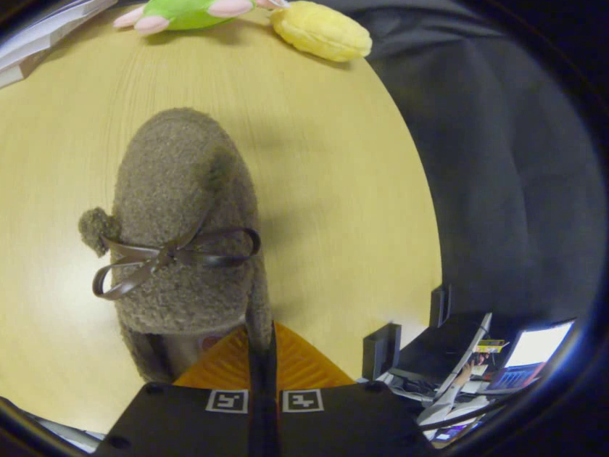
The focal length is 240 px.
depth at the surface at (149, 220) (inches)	3.6
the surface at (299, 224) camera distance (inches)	8.4
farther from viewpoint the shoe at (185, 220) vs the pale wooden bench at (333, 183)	pale wooden bench
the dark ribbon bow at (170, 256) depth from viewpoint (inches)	3.5
